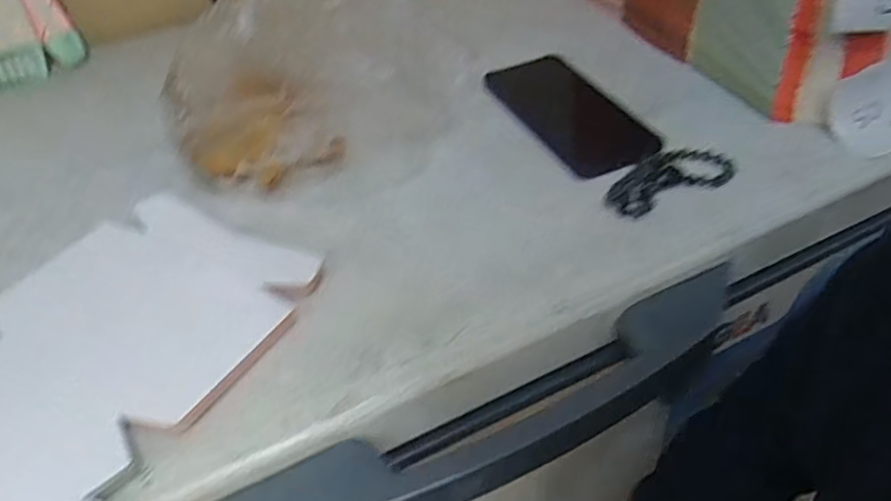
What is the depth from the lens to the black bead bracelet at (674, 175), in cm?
47.8
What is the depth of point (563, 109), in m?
0.55
